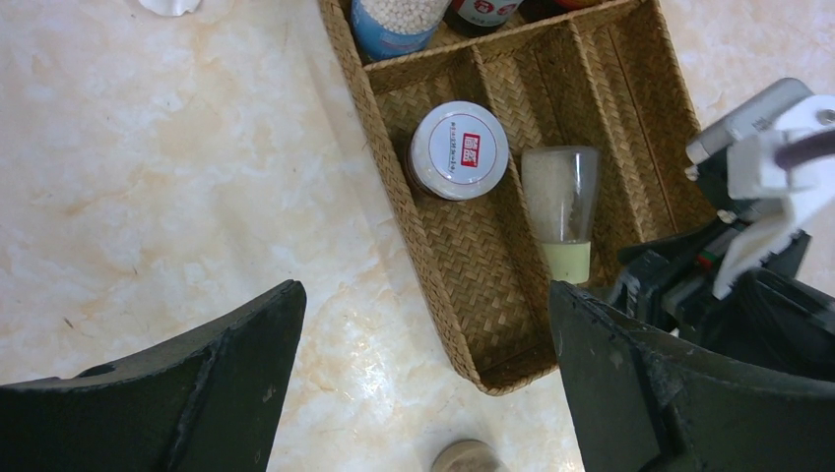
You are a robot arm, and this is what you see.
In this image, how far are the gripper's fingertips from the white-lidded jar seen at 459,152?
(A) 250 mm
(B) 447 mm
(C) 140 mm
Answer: (C) 140 mm
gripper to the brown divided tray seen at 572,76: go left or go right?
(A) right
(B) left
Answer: (A) right
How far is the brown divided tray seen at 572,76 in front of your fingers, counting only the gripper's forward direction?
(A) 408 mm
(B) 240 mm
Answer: (B) 240 mm
